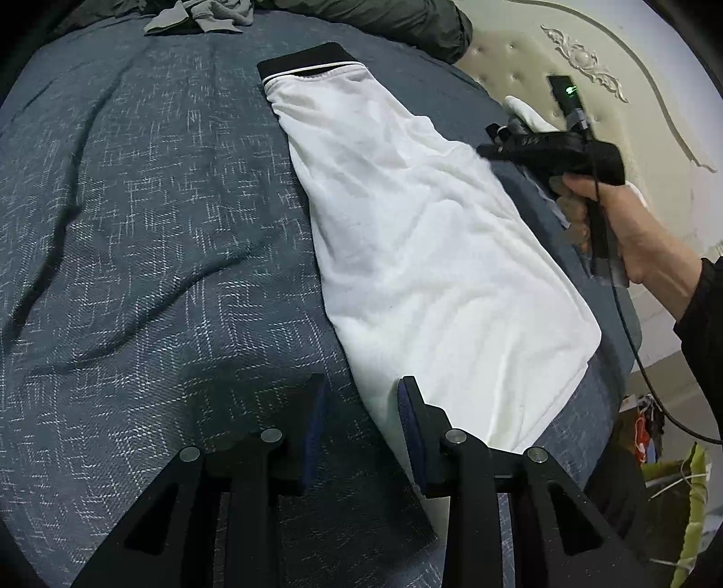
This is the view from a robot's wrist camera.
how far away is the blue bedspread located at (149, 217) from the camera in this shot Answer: approximately 0.122 meters
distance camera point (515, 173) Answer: approximately 0.416 meters
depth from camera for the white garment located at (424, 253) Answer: approximately 0.173 meters
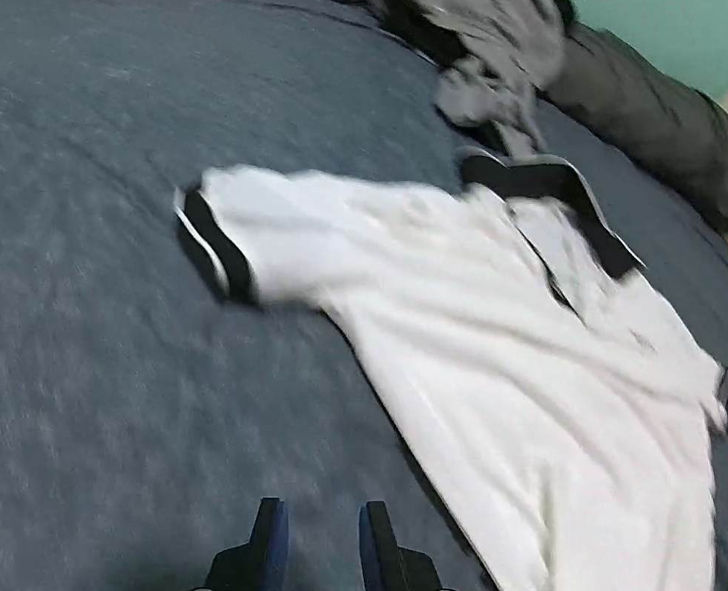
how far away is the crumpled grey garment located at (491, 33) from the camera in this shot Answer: approximately 0.699 meters
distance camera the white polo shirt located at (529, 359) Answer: approximately 0.332 meters
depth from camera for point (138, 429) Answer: approximately 0.194 meters
